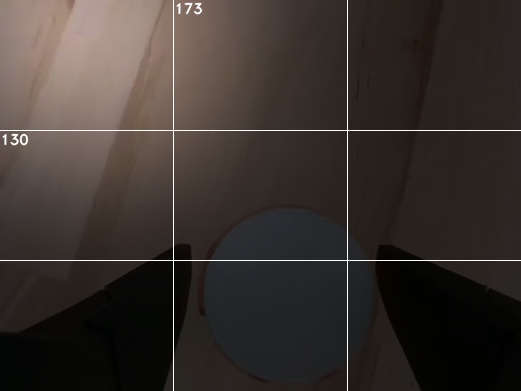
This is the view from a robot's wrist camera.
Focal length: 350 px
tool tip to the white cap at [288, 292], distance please Looks like 0.019 m.
